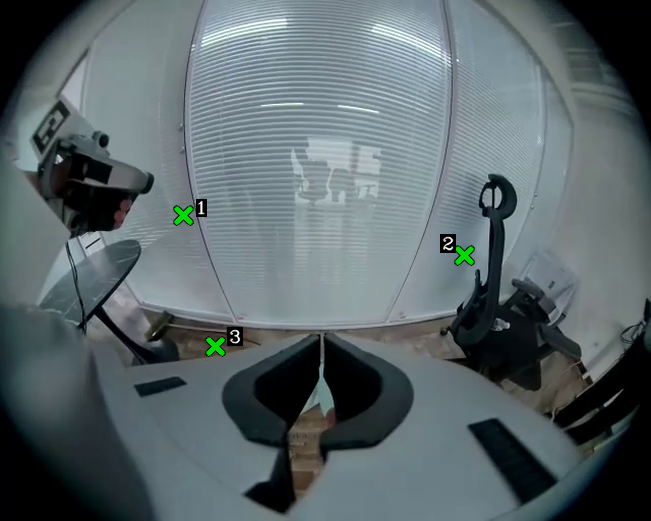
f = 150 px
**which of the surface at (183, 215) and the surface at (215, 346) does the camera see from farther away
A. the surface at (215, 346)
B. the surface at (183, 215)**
A

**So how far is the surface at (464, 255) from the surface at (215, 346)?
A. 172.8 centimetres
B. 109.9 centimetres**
A

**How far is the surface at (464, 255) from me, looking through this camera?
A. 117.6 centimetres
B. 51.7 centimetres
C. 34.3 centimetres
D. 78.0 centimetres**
D

